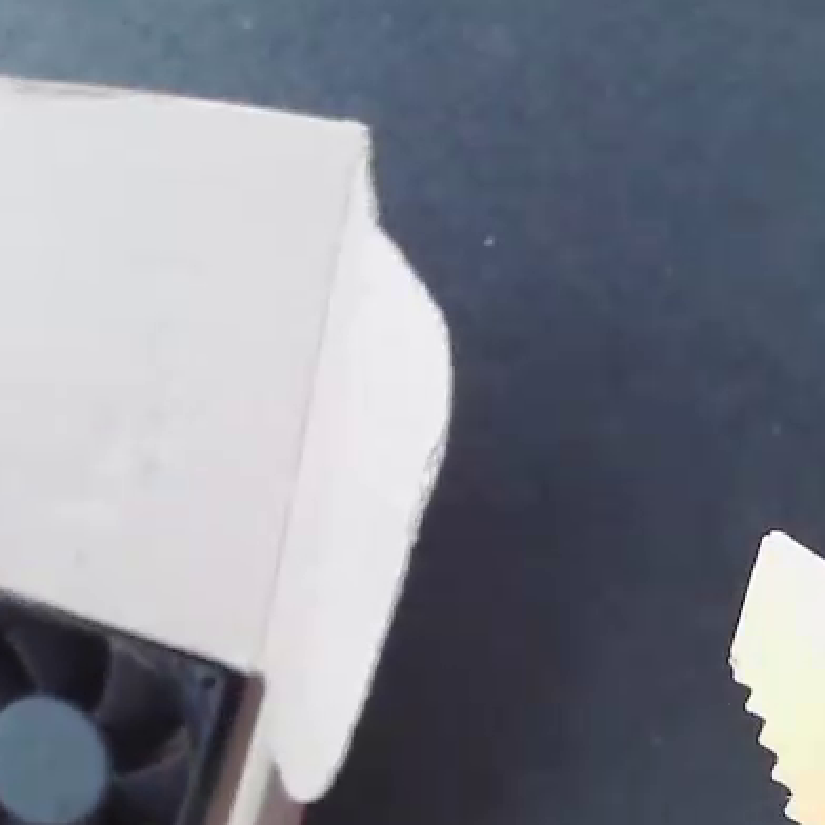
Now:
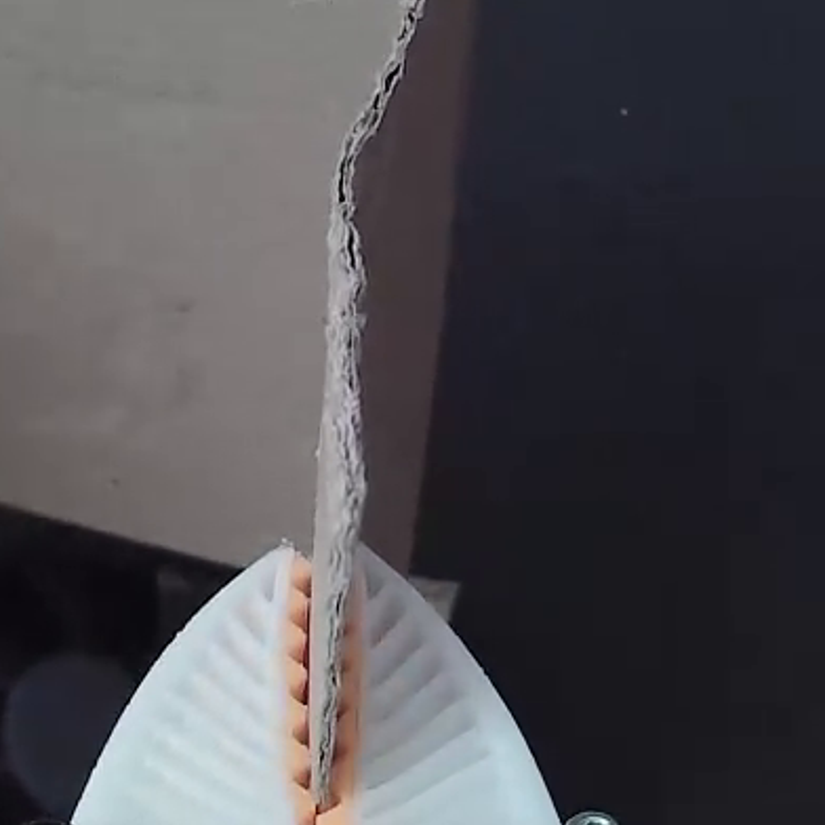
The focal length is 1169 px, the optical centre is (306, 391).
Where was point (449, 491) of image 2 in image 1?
hidden
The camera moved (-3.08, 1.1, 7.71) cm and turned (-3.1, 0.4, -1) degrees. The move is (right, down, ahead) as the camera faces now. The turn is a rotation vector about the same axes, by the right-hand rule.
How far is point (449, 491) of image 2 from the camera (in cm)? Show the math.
Match in image 1: hidden, so can't triangulate
Depth by eye ≈ 28.6 cm
